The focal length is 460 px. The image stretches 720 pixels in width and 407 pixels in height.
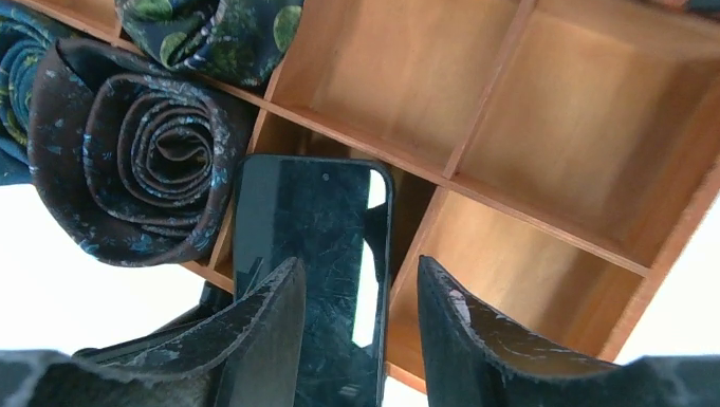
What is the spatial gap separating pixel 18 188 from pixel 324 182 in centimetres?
24.7

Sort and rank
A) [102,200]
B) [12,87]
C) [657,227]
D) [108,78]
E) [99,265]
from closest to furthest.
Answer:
[657,227], [108,78], [102,200], [12,87], [99,265]

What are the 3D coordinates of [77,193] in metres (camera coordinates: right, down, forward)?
(-0.132, -0.004, 0.214)

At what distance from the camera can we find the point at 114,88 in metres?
0.21

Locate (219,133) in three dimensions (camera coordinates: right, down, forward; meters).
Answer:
(-0.057, -0.028, 0.186)

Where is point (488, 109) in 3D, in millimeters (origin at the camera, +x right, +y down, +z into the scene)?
(61, -44, 215)

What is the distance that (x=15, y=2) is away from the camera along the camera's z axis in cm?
22.3

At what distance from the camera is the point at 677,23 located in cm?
15.3

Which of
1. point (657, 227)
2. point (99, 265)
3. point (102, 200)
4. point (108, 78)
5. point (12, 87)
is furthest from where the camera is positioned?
point (99, 265)

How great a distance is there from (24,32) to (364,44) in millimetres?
170

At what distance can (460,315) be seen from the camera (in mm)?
93

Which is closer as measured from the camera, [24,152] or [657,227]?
[657,227]

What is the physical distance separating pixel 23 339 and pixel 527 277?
0.35 metres

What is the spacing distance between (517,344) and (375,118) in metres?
0.17

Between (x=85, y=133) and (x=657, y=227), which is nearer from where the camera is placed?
(x=657, y=227)

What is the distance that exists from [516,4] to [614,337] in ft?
0.48

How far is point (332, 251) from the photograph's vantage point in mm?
188

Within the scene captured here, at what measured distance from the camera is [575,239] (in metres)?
0.17

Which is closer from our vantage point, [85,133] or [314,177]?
[314,177]

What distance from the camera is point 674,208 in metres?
0.17

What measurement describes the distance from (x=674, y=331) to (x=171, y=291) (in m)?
0.28

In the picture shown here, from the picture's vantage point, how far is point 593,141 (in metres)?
0.20

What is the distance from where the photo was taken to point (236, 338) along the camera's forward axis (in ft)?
0.27
